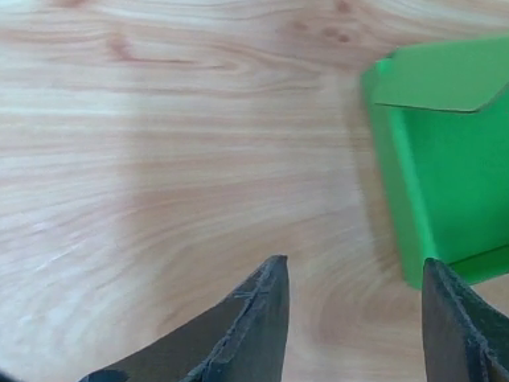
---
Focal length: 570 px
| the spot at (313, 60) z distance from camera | 20.4 cm |
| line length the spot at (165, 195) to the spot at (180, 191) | 0.5 cm |
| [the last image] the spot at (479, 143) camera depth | 21.4 cm |
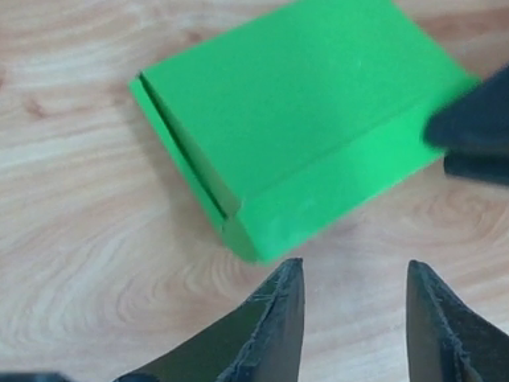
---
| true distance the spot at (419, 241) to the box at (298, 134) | 10.1 cm |
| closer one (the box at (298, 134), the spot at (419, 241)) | the box at (298, 134) |
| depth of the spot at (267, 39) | 25.4 cm |
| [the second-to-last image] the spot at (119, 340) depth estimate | 19.1 cm |
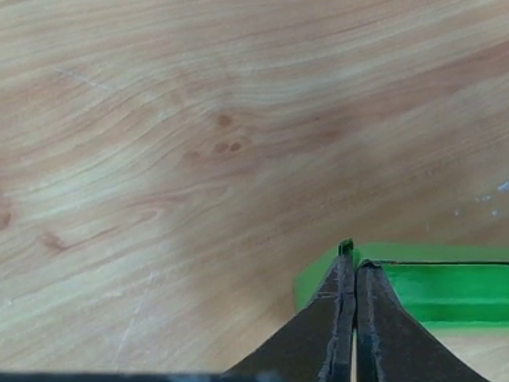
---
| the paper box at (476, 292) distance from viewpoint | 15.1 cm |
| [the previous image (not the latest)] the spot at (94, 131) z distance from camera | 27.2 cm |
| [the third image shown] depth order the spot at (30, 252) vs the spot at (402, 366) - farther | the spot at (30, 252) |
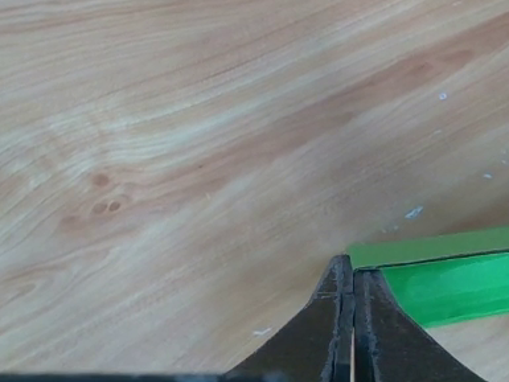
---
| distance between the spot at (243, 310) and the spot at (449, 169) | 10.5 cm |
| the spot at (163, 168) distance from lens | 23.4 cm |
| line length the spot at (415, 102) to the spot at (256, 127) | 6.9 cm |
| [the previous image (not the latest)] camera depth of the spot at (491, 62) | 24.6 cm |
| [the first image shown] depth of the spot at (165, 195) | 19.4 cm |
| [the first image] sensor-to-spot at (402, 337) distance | 20.7 cm |
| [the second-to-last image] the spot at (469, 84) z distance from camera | 24.4 cm |
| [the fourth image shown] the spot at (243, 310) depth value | 22.7 cm |
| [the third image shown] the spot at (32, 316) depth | 22.4 cm |
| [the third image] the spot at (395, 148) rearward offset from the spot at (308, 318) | 13.8 cm |
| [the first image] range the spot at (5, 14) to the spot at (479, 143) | 16.6 cm |
